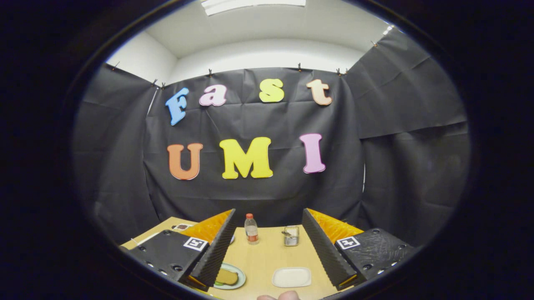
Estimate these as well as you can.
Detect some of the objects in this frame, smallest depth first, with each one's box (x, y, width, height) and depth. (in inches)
- small metal basket: [282, 226, 17, 20]; 20.3 in
- plastic bottle: [244, 213, 15, 32]; 21.0 in
- orange letter: [167, 143, 36, 37]; 34.1 in
- pink letter: [300, 133, 26, 40]; 35.1 in
- blue letter: [166, 88, 23, 38]; 35.4 in
- yellow letter: [219, 137, 54, 42]; 35.6 in
- pink letter: [199, 85, 28, 21]; 36.0 in
- black curtain: [144, 68, 219, 158]; 36.4 in
- orange letter: [306, 79, 26, 26]; 36.5 in
- yellow letter: [259, 79, 25, 23]; 36.6 in

